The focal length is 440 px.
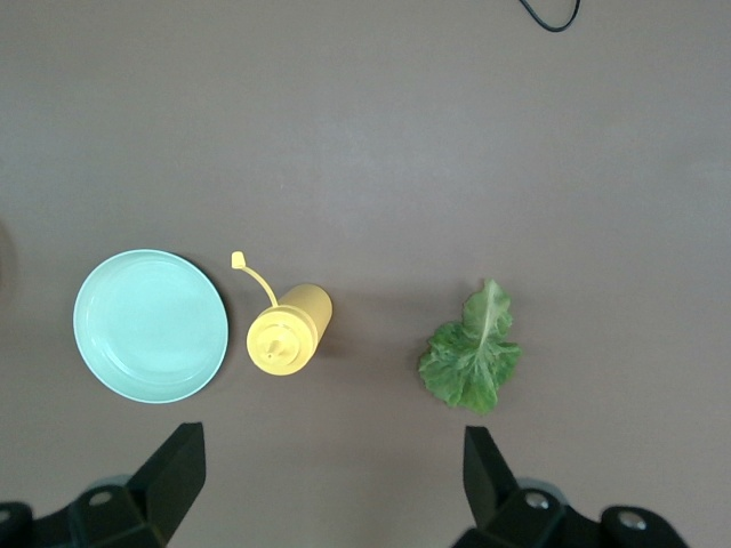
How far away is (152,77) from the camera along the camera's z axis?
53.8cm

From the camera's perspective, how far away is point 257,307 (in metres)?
0.569

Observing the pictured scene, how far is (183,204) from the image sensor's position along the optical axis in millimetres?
556

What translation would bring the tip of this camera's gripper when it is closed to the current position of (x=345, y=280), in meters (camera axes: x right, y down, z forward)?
(-0.018, -0.054, 0.396)

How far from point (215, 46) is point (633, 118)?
50.9cm

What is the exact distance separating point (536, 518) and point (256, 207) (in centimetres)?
50.8

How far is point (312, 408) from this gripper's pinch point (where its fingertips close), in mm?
440

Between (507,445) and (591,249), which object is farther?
(507,445)

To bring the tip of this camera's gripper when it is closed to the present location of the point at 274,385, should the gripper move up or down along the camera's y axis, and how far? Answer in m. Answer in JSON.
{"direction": "down", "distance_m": 0.085}

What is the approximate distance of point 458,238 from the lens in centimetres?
54.8

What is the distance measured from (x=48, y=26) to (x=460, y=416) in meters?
0.708

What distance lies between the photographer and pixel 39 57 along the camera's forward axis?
21.25 inches

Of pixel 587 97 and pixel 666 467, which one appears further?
pixel 666 467

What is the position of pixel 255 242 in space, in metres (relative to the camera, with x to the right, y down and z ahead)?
(-0.143, -0.042, 0.558)

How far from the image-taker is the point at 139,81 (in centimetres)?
53.9

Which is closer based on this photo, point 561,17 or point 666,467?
point 561,17

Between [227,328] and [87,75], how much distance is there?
35.7 cm

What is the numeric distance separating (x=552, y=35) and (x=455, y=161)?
0.182 m

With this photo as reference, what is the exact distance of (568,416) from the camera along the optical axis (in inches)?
22.51

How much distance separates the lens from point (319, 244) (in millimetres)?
556

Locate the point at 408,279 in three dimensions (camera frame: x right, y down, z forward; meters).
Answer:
(0.050, 0.004, 0.557)

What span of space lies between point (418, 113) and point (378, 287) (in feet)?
0.712

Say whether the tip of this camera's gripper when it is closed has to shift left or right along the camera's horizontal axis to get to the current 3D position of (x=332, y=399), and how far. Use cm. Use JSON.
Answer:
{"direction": "left", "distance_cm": 3.6}

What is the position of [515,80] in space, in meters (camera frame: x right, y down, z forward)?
(0.175, -0.232, 0.522)

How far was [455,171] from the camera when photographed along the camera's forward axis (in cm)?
53.8
